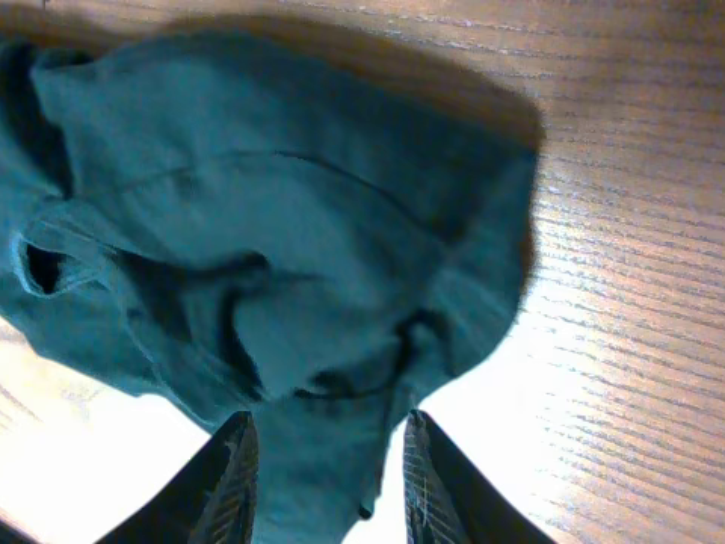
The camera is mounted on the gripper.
Give me the depth of the surface at x=23, y=354. Round it.
Answer:
Seen from the camera, the surface at x=23, y=354 lies at a depth of 11 in.
Determine whether the surface at x=169, y=348 is positioned farther from the camera than the surface at x=330, y=170. (yes/no)
Answer:
yes
What is the distance between the camera and the surface at x=293, y=321? Round it.
Answer:
In this image, the depth of the surface at x=293, y=321 is roughly 6 in.
how far away is the surface at x=23, y=354 from the surface at x=567, y=386
Round it.
Answer:
The segment joining the surface at x=567, y=386 and the surface at x=23, y=354 has a length of 11 in.
Where along the depth axis is the surface at x=429, y=460, counting from the camera? Round it.
Answer:
Measured from the camera, the surface at x=429, y=460 is 3 in away.
I'm checking: the surface at x=157, y=286 further than 10 in from the camera? (yes/no)
Answer:
no
